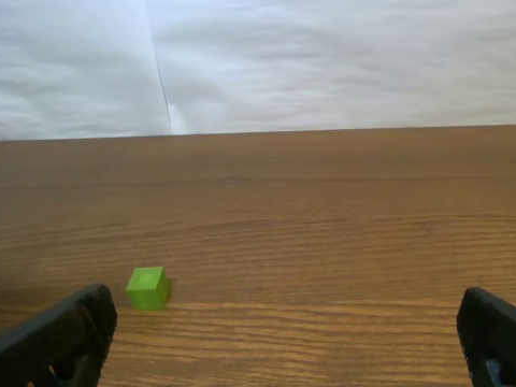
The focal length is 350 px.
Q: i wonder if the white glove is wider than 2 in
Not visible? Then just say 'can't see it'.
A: can't see it
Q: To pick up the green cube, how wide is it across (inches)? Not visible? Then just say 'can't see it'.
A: 1.4
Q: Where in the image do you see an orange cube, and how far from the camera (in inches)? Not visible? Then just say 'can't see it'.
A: can't see it
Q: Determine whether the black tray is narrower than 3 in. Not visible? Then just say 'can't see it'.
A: can't see it
